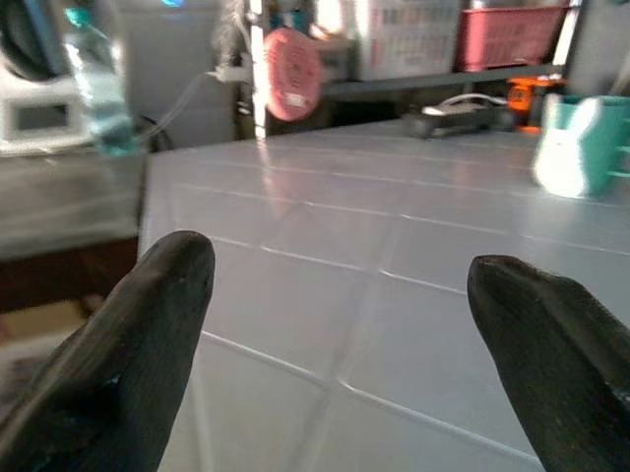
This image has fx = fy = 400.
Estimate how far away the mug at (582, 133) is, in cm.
38.8
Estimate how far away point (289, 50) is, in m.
0.674
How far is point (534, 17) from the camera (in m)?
0.860
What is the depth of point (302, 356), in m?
0.219
